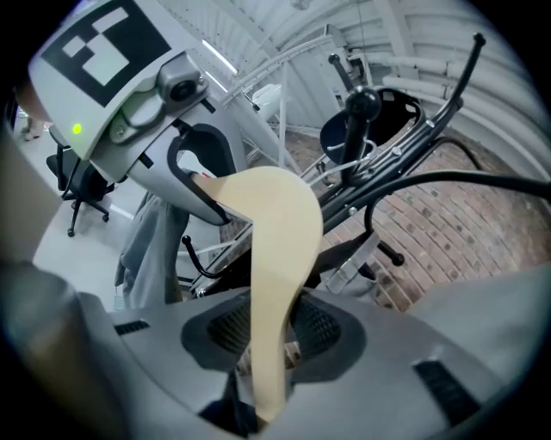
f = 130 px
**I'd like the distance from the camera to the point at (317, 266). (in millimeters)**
About 199 mm.

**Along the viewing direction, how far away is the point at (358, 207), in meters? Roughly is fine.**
About 0.14 m.

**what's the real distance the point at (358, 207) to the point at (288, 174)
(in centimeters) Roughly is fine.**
About 10 cm.

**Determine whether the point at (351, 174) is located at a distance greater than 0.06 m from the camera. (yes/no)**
Yes.

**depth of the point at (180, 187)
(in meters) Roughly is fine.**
About 0.09 m.

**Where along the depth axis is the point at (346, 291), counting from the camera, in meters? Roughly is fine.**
About 0.13 m.

